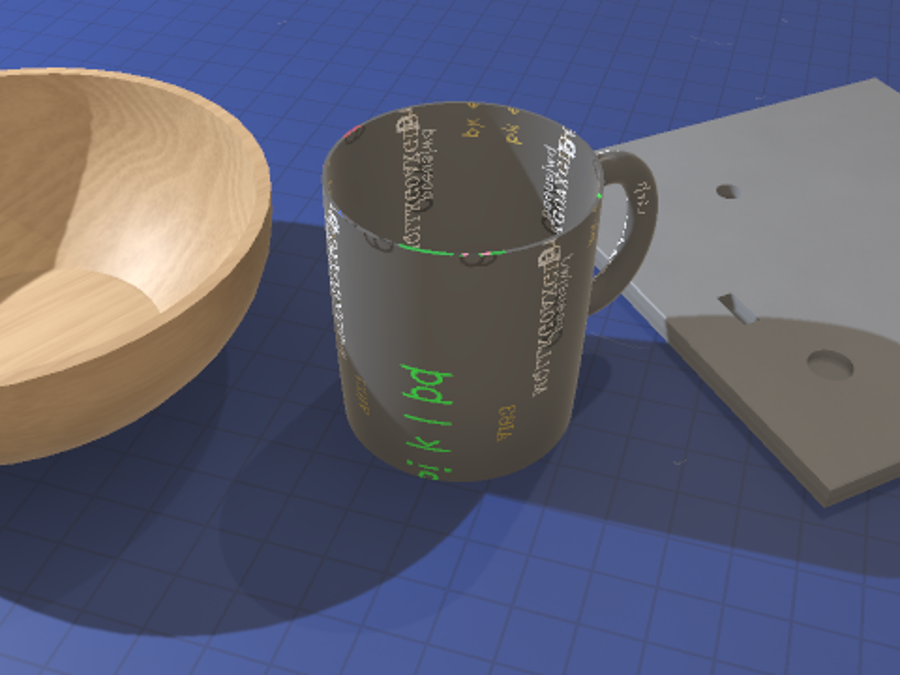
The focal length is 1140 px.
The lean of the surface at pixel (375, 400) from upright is 2°.
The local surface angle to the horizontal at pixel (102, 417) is 67°.
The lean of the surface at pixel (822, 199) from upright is 90°.
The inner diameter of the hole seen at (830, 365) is 1.5 cm.
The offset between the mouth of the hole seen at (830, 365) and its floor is 0.3 cm.
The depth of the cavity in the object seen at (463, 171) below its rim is 8.2 cm.
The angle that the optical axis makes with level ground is 41°.
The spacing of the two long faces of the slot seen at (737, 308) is 0.7 cm.
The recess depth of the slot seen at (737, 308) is 0.5 cm.
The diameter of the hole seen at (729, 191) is 1.0 cm.
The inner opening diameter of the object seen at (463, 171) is 7.5 cm.
